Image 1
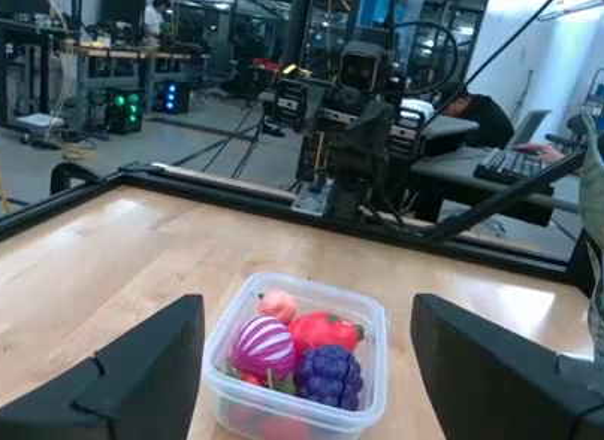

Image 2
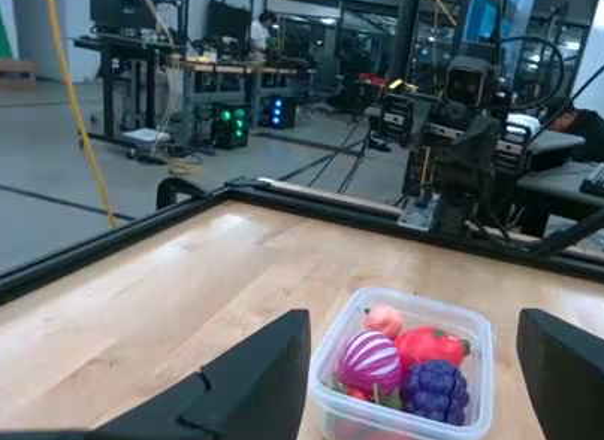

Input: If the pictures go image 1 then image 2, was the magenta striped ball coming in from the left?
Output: yes
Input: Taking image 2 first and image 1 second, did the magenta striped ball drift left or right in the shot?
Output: left
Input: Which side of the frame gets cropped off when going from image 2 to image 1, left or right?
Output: left
